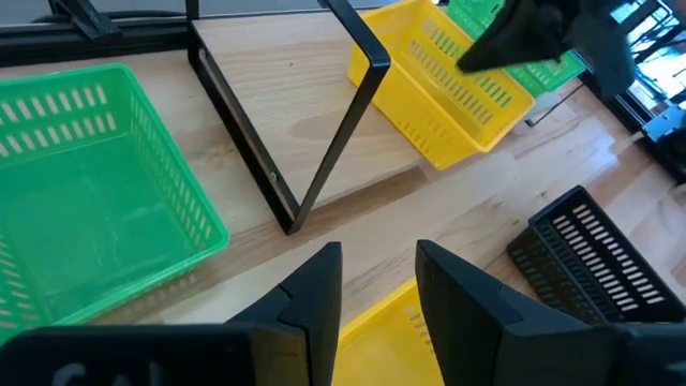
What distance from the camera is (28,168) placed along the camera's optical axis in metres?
0.241

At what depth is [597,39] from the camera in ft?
0.711

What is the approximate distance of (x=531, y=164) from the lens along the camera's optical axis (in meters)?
0.452

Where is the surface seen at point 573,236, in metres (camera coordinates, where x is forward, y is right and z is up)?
(0.386, 0.255, -0.045)

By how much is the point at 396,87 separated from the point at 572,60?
231 millimetres

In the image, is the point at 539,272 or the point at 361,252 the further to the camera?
the point at 539,272

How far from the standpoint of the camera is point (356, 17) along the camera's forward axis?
145 millimetres

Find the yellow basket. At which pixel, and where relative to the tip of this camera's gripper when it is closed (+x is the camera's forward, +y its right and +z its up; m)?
(440,90), offset (0.272, 0.093, 0.136)

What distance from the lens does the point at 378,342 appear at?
0.269m

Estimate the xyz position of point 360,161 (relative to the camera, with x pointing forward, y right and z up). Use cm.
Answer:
(29.3, 1.2, 3.0)

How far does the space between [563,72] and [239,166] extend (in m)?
0.347

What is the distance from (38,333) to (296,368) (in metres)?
0.031

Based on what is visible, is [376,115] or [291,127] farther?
[376,115]

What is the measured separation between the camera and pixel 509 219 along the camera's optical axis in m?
0.387

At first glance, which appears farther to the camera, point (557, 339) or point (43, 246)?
point (43, 246)

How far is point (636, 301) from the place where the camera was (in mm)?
358

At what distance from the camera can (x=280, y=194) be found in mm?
268

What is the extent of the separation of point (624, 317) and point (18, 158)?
0.561 m
